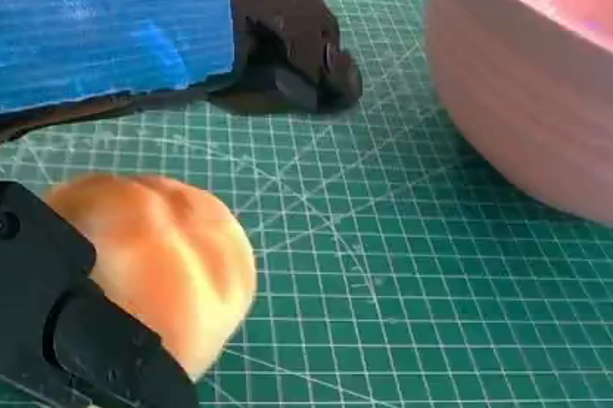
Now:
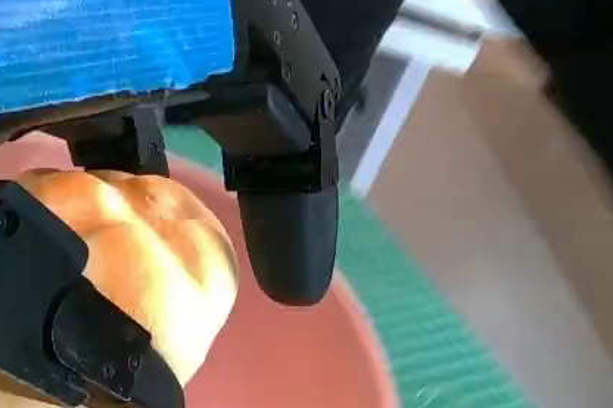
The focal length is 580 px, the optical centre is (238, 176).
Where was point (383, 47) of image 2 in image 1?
out of view
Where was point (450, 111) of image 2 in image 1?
out of view
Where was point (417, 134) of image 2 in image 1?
out of view
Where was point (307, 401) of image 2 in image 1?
out of view
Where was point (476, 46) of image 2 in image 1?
out of view
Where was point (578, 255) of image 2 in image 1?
out of view
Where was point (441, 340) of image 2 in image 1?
out of view
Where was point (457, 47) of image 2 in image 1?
out of view
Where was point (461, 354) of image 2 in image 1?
out of view
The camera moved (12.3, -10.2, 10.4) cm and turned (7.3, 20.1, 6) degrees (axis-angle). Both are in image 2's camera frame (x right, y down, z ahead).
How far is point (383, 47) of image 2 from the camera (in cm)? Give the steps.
Match in image 1: out of view, so can't triangulate
Estimated depth ≈ 92.1 cm
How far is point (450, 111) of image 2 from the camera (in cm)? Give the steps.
Match in image 1: out of view, so can't triangulate
Estimated depth ≈ 277.2 cm
